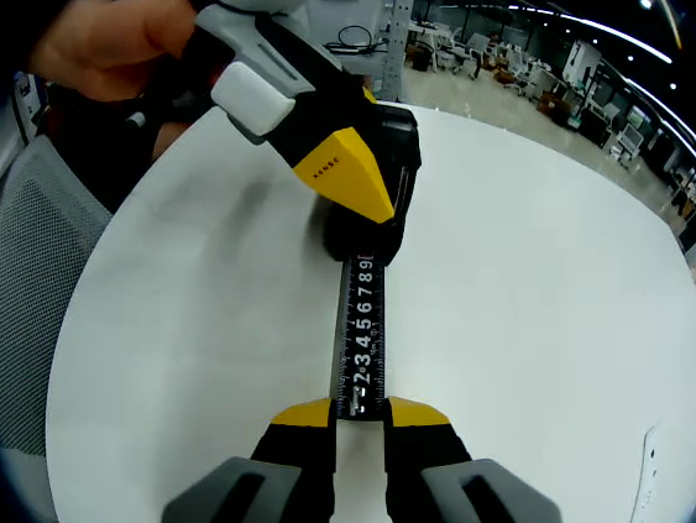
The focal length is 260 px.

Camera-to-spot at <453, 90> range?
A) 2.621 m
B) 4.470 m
A)
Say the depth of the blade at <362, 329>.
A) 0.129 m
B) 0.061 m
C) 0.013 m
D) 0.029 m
A)
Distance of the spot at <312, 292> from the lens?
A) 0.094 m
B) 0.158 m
B)
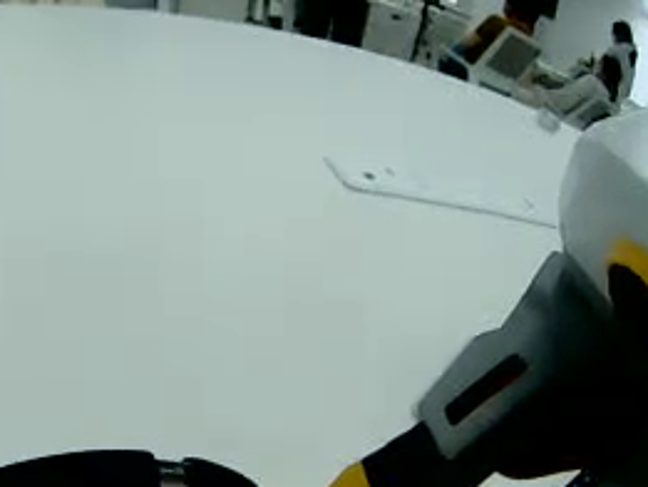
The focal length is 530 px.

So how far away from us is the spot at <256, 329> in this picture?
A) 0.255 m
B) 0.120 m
A)
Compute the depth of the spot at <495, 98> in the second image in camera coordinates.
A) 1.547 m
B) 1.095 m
B)
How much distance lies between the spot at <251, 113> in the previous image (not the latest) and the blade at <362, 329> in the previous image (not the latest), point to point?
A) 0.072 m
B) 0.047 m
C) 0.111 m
C)
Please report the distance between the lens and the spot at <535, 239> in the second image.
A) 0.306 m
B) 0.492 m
B)
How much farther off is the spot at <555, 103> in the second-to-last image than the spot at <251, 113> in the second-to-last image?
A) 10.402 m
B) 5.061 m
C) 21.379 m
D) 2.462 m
D)
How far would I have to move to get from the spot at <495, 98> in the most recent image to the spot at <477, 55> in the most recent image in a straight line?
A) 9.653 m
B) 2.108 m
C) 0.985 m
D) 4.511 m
B)
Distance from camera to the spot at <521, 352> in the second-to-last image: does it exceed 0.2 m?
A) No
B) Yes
A)
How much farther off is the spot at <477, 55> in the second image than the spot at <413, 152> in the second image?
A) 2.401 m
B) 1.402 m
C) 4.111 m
A)
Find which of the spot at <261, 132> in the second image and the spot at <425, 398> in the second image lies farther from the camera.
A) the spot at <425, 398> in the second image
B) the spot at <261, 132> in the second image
B)
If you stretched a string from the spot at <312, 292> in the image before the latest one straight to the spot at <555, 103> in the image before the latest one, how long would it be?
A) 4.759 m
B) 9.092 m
A)
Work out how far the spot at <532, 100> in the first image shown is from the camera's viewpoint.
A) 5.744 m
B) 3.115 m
B)
